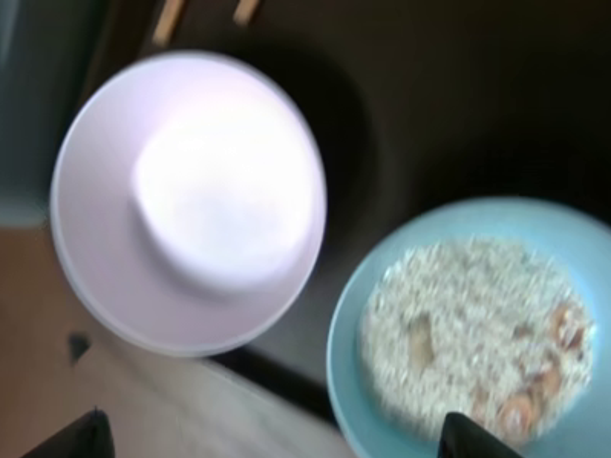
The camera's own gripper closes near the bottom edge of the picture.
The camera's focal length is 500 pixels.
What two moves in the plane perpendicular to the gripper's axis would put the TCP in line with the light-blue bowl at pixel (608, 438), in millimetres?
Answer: Right 127 mm, down 62 mm
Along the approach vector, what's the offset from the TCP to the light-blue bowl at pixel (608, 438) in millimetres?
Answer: 72 mm
